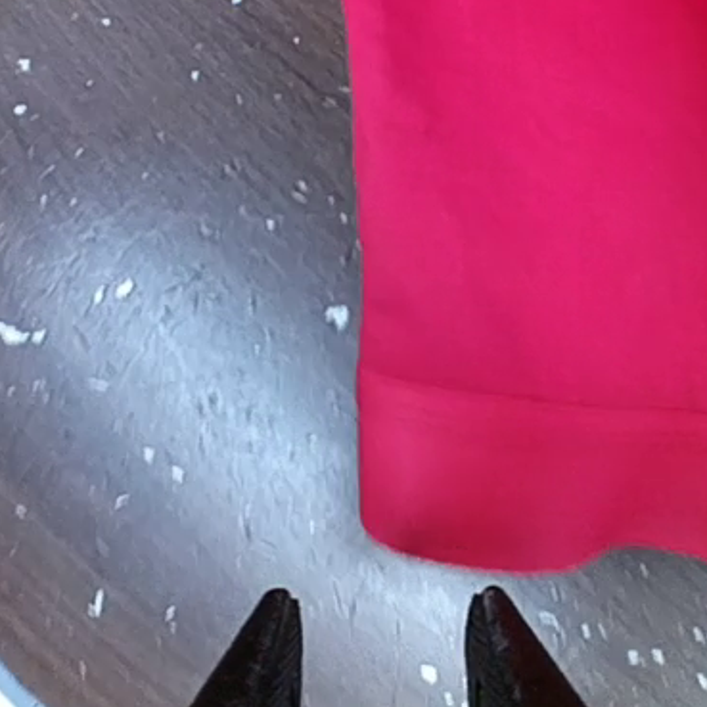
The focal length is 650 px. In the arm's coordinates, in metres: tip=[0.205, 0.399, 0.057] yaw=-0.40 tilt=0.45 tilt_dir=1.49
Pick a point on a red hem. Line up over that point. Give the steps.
Red hem: pixel (493, 483)
Where the gripper would land: (410, 526)
Error right in the picture ≈ 0.017 m
Error up in the picture ≈ 0.011 m
Picture right, in the arm's axes = (cos(yaw), sin(yaw)) = (cos(-0.40), sin(-0.40)) = (0.921, -0.389)
Picture up, in the arm's axes = (-sin(yaw), cos(yaw)) = (0.389, 0.921)
Move = error right × picture right + error up × picture up = 0.017 × (0.921, -0.389) + 0.011 × (0.389, 0.921) = (0.020, 0.004) m
Goal = tip + move = (0.205, 0.399) + (0.020, 0.004) = (0.225, 0.403) m
Distance to move = √(0.020² + 0.004²) = 0.02040 m
Lined up before the move (within 0.02 m)? 0.02040 ≥ 0.02, so no
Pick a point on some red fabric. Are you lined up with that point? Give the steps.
Red fabric: pixel (663, 48)
Where the gripper would land: (410, 526)
Error right in the picture ≈ 0.058 m
Error up in the picture ≈ 0.103 m
Picture right, in the arm's axes = (cos(yaw), sin(yaw)) = (cos(-0.40), sin(-0.40)) = (0.921, -0.389)
Picture up, in the arm's axes = (-sin(yaw), cos(yaw)) = (0.389, 0.921)
Move = error right × picture right + error up × picture up = 0.058 × (0.921, -0.389) + 0.103 × (0.389, 0.921) = (0.093, 0.072) m
Goal = tip + move = (0.205, 0.399) + (0.093, 0.072) = (0.298, 0.471) m
Distance to move = √(0.093² + 0.072²) = 0.118 m
Lined up (within 0.02 m)? 0.118 ≥ 0.02, so no
